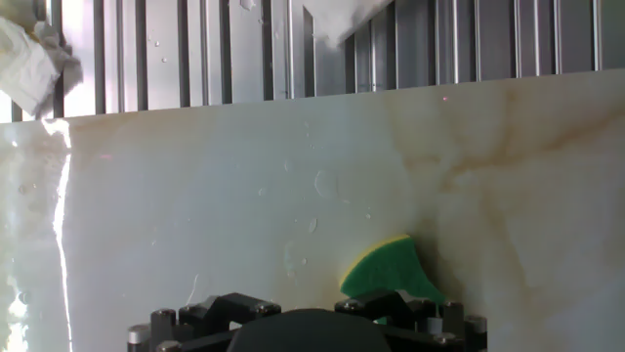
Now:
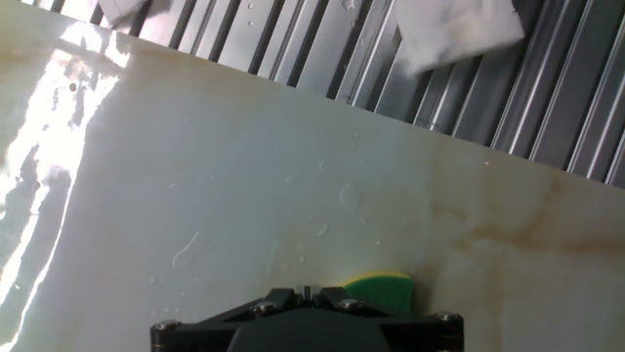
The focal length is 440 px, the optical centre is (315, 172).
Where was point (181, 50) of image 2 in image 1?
[109, 112]
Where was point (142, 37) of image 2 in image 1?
[68, 115]
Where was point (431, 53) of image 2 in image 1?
[344, 20]
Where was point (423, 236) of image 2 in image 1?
[407, 192]
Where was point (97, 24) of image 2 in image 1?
[20, 121]
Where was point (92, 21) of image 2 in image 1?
[14, 119]
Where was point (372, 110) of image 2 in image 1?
[312, 94]
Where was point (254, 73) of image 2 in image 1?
[187, 106]
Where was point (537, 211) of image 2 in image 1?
[503, 126]
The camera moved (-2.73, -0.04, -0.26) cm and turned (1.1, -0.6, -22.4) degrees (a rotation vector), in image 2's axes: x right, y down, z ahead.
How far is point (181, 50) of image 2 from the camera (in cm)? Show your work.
Same point in image 1: (109, 112)
Lens distortion: small
With the camera's turn undone = (109, 112) rotated by (-1.1, 0.6, 22.4) degrees = (152, 48)
Parallax in x = 152 − 181 = -29 px
Pixels from centre = 152 − 315 = -163 px
Depth = (focal length × move right − pixels from centre × move ahead) / parallax = (440 × (-2.73) − (-163) × (-0.26)) / (-29) = (-1201.2 − 42.38) / (-29) = -1243.58 / (-29) = 42.9 cm
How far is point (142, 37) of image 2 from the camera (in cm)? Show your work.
Same point in image 1: (68, 115)
Lens distortion: small
With the camera's turn undone = (68, 115) rotated by (-1.1, 0.6, 22.4) degrees = (113, 36)
Parallax in x = 113 − 142 = -29 px
Pixels from centre = 113 − 315 = -202 px
Depth = (focal length × move right − pixels from centre × move ahead) / parallax = (440 × (-2.73) − (-202) × (-0.26)) / (-29) = (-1201.2 − 52.52) / (-29) = -1253.72 / (-29) = 43.2 cm
